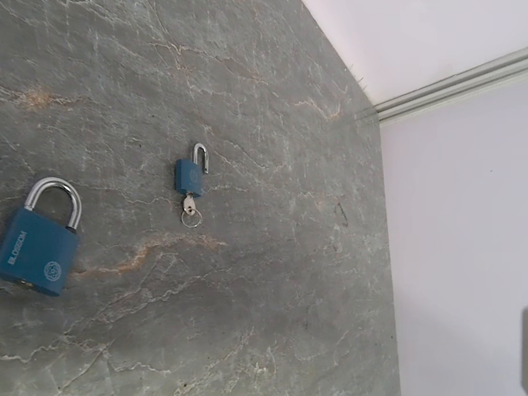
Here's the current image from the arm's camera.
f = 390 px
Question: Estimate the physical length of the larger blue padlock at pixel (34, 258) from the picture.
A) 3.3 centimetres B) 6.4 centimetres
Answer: B)

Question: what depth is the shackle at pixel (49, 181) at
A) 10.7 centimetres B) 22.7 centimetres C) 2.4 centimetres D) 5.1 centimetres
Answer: B)

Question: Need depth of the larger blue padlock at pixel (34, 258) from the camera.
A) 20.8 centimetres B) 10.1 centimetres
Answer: A)

